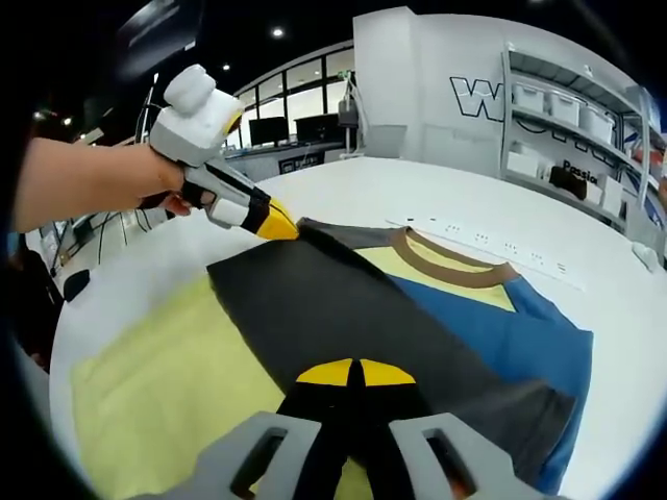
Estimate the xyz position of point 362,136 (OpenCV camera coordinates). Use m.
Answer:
(0.172, -1.332, 2.085)

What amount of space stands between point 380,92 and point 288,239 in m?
2.413

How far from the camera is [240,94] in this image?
12.786 ft

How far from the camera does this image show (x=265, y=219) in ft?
0.621

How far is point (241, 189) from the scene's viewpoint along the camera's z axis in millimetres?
197

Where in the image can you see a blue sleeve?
(543, 349)

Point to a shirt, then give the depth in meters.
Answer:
(416, 311), 0.147 meters

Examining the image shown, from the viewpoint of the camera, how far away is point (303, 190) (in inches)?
17.94

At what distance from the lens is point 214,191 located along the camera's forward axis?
14.7 cm

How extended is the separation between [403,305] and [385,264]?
5.7cm

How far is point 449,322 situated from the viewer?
13.7cm

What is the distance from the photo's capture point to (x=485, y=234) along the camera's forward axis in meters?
0.255

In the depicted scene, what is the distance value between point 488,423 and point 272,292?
172mm

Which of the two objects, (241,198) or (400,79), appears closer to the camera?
(241,198)

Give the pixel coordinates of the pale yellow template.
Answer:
(156, 386)

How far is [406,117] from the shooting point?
181.7 cm

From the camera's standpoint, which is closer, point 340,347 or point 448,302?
point 340,347

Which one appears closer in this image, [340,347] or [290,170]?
[340,347]

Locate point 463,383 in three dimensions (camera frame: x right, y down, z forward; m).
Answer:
(0.064, 0.067, 0.094)

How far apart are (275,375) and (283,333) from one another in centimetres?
3.1
